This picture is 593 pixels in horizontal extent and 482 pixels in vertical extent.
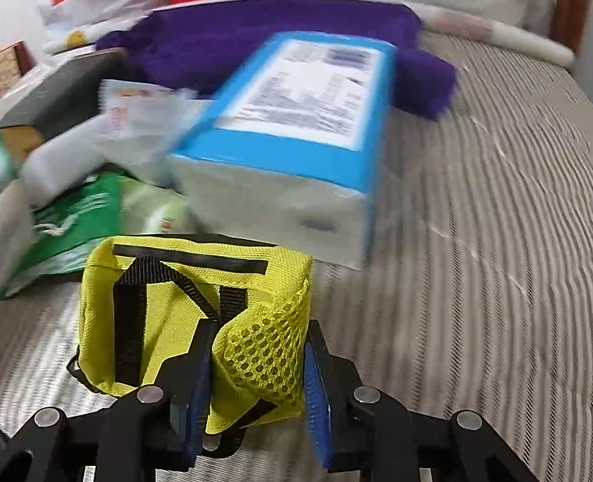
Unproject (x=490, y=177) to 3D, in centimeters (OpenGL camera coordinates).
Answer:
(13.5, 4.3, -20.8)

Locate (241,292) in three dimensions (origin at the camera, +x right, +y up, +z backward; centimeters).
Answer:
(-1.7, -1.6, -10.5)

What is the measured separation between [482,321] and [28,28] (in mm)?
1065

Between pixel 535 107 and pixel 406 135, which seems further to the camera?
pixel 535 107

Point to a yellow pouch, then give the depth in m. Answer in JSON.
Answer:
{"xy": [162, 309], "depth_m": 0.111}

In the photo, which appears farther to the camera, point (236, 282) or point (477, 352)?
point (477, 352)

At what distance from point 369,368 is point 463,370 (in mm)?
46

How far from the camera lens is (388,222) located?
18.6 cm

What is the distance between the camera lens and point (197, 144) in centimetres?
14.1

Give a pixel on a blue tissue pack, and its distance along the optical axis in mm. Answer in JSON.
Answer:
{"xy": [290, 130], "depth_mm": 142}

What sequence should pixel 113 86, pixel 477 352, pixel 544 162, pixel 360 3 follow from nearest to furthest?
1. pixel 477 352
2. pixel 113 86
3. pixel 544 162
4. pixel 360 3

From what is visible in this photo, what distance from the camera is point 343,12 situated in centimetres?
34.9

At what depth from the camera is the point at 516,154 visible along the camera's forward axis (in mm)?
224

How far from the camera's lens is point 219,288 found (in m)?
0.107

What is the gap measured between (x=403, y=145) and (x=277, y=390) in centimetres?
19.1

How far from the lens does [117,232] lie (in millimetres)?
151

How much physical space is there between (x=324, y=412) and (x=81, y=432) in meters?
0.056

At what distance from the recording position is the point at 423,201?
0.639ft

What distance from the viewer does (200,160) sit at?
5.34 inches
